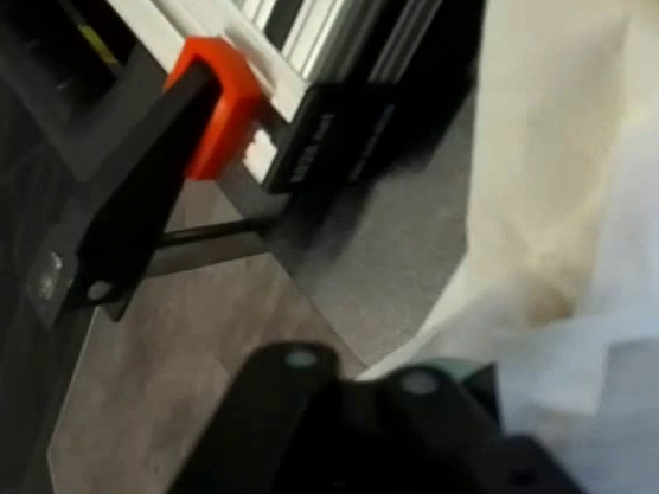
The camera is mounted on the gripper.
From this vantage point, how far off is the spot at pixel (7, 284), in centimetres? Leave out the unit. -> 261.9
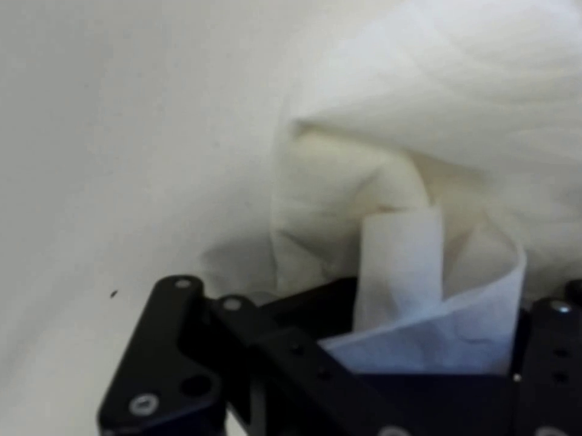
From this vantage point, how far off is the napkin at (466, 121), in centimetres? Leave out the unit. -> 11.5
